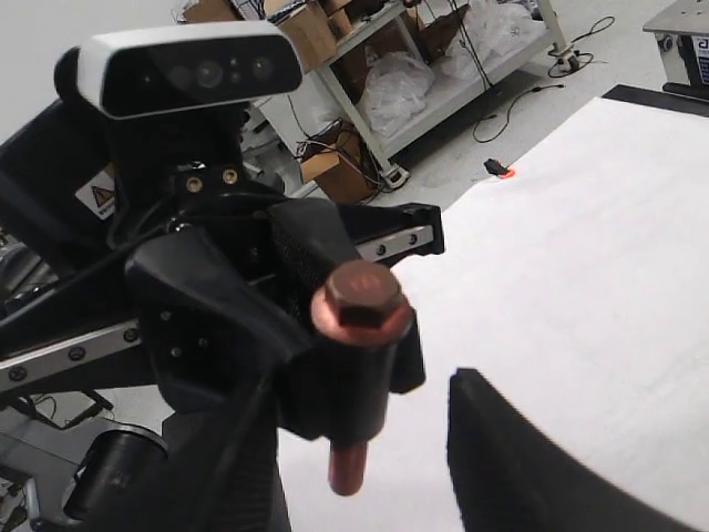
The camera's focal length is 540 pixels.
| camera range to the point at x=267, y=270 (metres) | 0.16 |
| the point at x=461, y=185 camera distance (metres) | 2.08 |
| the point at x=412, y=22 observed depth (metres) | 2.67 |
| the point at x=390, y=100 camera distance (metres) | 2.47 |
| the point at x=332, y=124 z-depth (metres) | 2.51 |
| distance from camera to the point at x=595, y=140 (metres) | 0.67 |
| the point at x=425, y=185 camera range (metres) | 2.23 |
